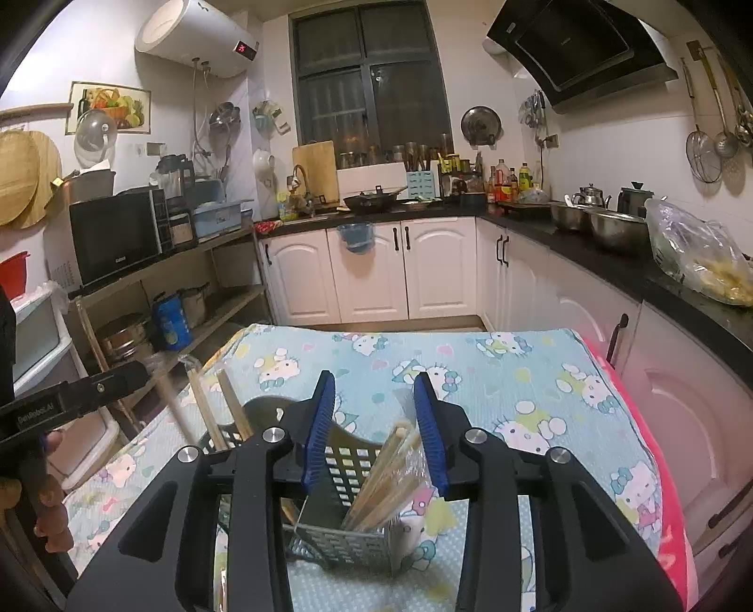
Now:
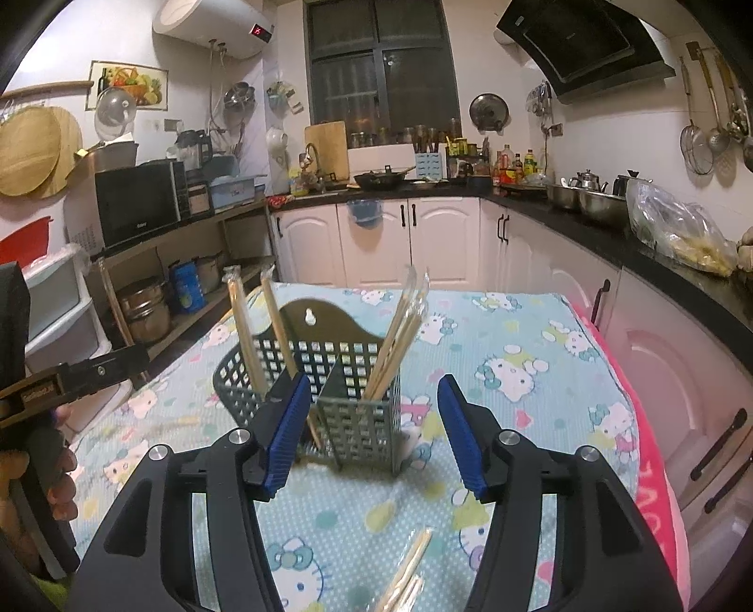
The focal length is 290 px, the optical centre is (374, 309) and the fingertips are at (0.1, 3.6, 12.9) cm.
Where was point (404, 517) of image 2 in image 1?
out of view
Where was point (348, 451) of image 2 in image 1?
[339, 556]
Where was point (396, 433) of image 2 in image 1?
[394, 526]
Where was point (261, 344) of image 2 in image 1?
[230, 435]
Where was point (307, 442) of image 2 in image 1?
[294, 540]
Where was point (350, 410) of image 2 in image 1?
[337, 537]
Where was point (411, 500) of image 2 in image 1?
[413, 601]
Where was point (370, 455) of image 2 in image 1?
[365, 561]
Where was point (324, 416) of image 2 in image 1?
[308, 536]
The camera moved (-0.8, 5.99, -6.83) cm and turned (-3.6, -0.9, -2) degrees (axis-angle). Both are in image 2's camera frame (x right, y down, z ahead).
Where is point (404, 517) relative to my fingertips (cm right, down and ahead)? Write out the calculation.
Same point in image 1: out of view, so can't triangulate
Depth by eye: about 21.3 cm
Right of the camera: about 2.7 cm
Down from the camera: about 18.9 cm
From the fingertips = (right, down, depth) - fingertips = (2.7, 18.9, 21.3) - (0.1, 3.6, 12.9) = (2.6, 15.3, 8.4) cm
Would closing now pinch that exact spot? no
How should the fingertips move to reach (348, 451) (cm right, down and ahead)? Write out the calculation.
Same point in image 1: (339, 556)
Lens distortion: too large to triangulate
Depth by eye: about 25.8 cm
Right of the camera: about -2.5 cm
Down from the camera: about 13.8 cm
From the fingertips = (right, down, depth) - fingertips = (-2.5, 13.8, 25.8) - (0.1, 3.6, 12.9) = (-2.6, 10.2, 12.9) cm
Would closing now pinch that exact spot? no
